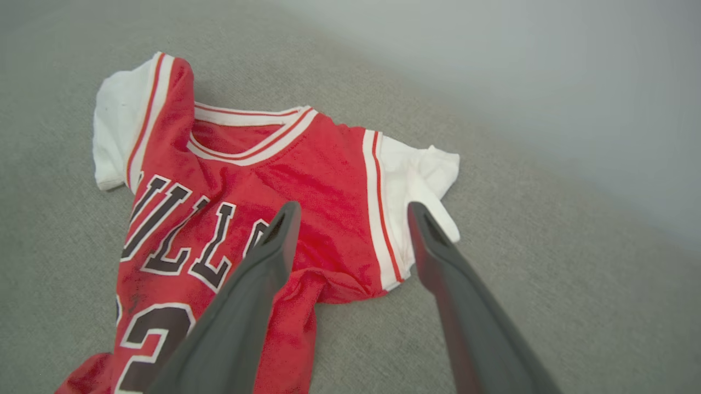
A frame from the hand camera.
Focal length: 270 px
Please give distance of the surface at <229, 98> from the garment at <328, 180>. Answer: About 15.4cm apart.
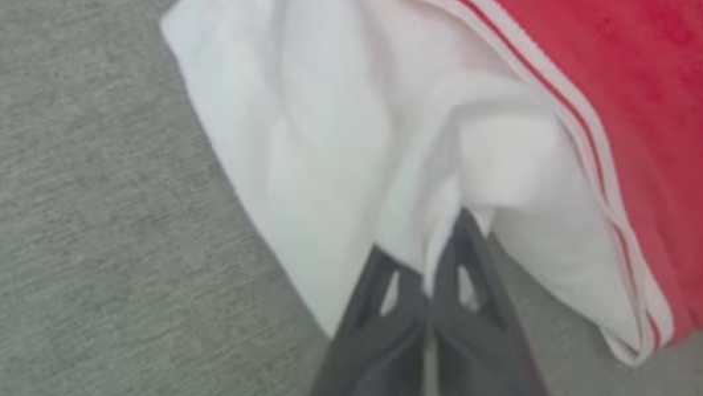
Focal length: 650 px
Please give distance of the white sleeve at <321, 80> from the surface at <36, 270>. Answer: About 7.4cm apart.
